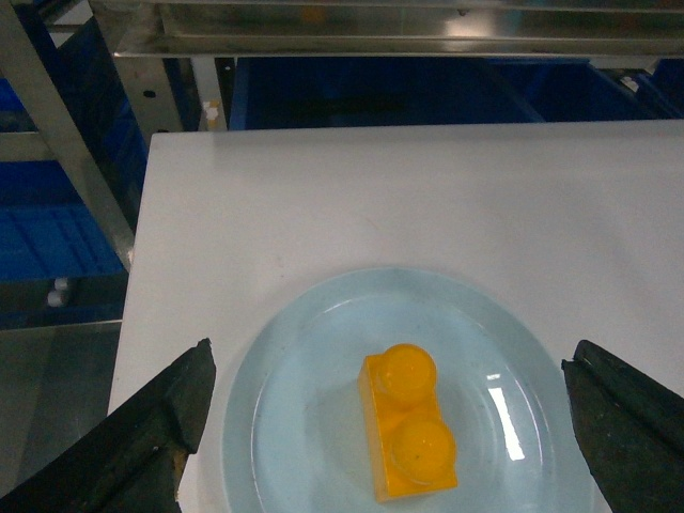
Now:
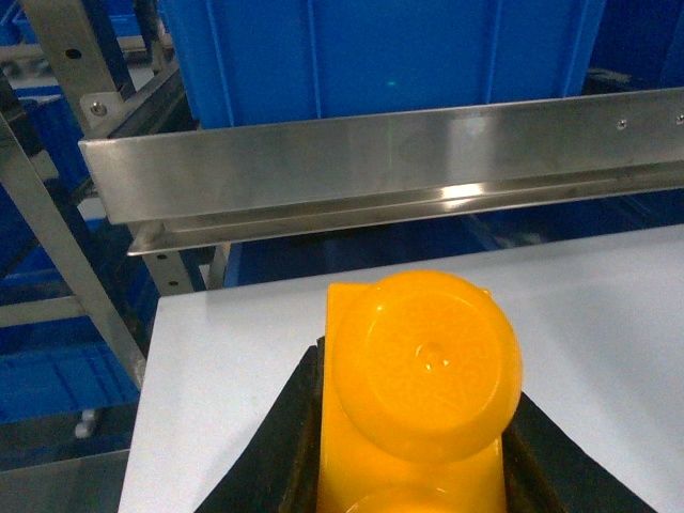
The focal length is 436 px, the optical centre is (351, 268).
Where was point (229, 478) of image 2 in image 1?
on the gripper
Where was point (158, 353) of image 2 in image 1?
[155, 201]
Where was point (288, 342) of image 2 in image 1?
[317, 198]
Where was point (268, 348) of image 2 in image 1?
[293, 204]
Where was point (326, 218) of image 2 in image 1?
[381, 39]
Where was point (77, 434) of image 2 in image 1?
[50, 302]
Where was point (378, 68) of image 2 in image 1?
out of view
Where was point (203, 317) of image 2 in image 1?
[209, 161]
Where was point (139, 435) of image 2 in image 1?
[135, 289]
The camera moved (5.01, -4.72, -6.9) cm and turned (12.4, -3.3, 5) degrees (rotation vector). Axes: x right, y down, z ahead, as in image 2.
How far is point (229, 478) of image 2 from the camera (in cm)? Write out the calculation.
In image 1: it moves with the camera, so can't triangulate
Estimated depth ~ 6.3 cm
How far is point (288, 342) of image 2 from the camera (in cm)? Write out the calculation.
In image 1: (317, 198)
Lens distortion: small
Without the rotation = (317, 198) rotated by (-12.4, 3.3, -5) degrees = (341, 295)
Parallax in x = 341 - 288 = 53 px
Pixels from centre = 341 - 351 = -10 px
Depth = (focal length * move right - pixels from centre * move ahead) / parallax = (436 * 5.01 - (-10) * (-6.9)) / 53 = (2184.36 - 69) / 53 = 2115.36 / 53 = 39.9 cm
